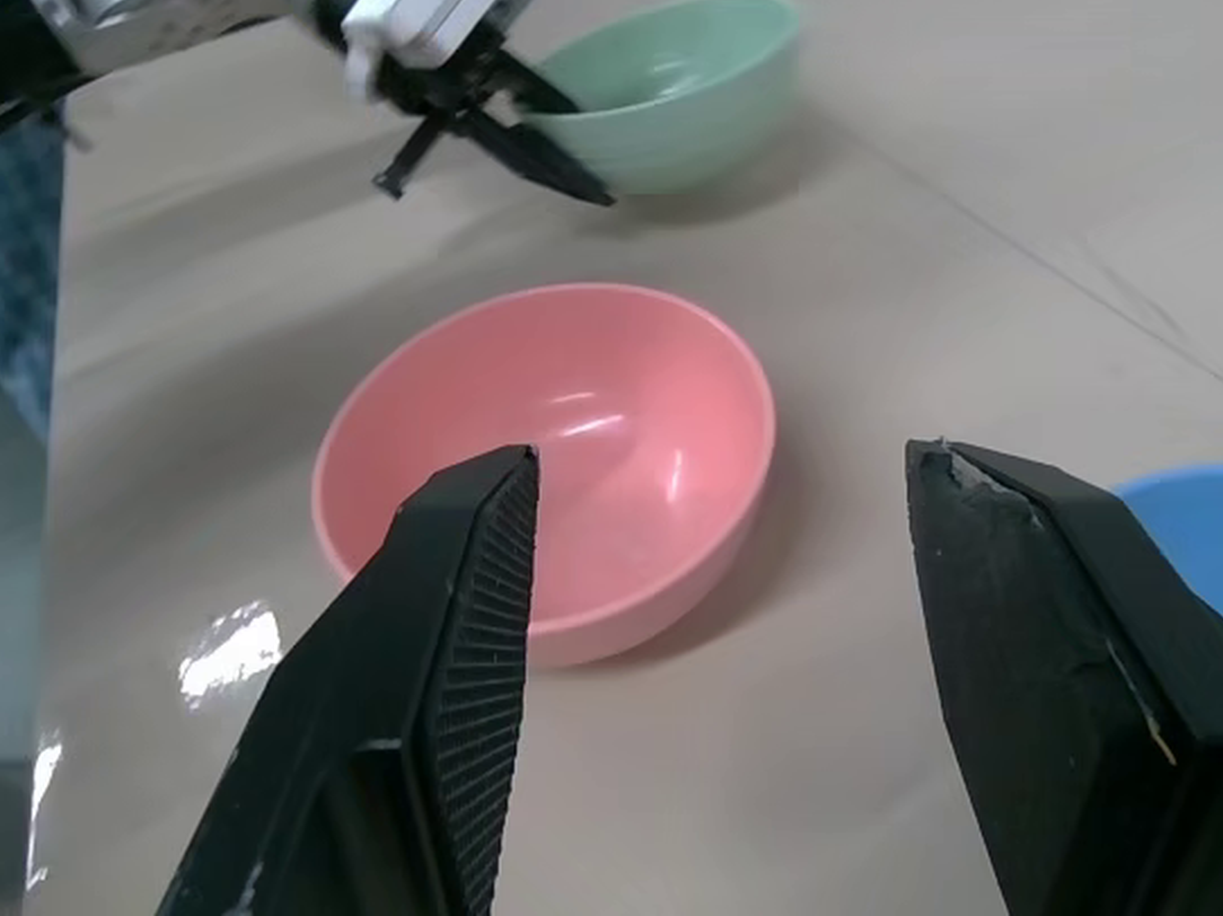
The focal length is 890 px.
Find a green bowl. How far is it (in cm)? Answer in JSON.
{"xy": [727, 82], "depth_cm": 36.8}
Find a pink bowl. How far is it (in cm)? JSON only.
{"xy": [641, 398], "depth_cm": 31.0}
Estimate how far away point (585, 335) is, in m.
0.30
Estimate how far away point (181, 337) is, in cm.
41.5
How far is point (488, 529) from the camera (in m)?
0.08
